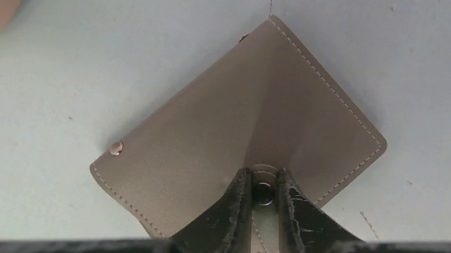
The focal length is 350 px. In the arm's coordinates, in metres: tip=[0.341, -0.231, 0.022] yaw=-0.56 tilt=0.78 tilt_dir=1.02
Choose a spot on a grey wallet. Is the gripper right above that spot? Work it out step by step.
Grey wallet: at (248, 119)
Spot straight below the gripper: (266, 172)
Gap right in the image ~ -0.007 m
Gap up in the image ~ 0.025 m
Image right, in the arm's axes = (cos(yaw), sin(yaw)) = (cos(-0.56), sin(-0.56)) = (0.847, -0.531)
Image up, in the arm's axes = (-sin(yaw), cos(yaw)) = (0.531, 0.847)
Move = gap right * image right + gap up * image up = -0.007 * (0.847, -0.531) + 0.025 * (0.531, 0.847) = (0.007, 0.025) m
Target = tip + move = (0.341, -0.231) + (0.007, 0.025) = (0.348, -0.206) m
Distance to move = sqrt(0.007**2 + 0.025**2) = 0.026 m
Lined up (within 0.02 m)? 0.026 >= 0.02, so no
